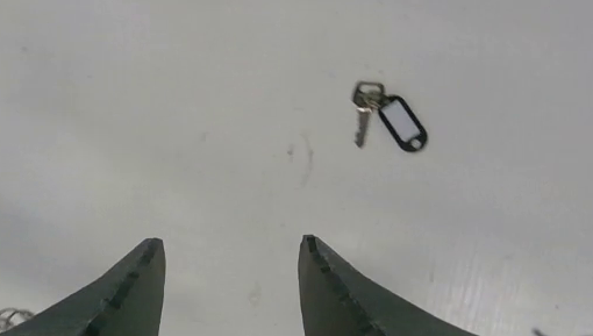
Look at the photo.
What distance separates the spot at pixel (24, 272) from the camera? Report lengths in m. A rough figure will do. Maybe 0.44 m.
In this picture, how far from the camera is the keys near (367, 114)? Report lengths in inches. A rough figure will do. Around 16 in.
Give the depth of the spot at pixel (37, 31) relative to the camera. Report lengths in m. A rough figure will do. I'd estimate 0.49 m.
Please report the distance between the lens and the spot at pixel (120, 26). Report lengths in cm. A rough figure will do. Looks like 47 cm.
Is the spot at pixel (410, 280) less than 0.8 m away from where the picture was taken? yes
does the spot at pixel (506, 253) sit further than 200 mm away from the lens yes
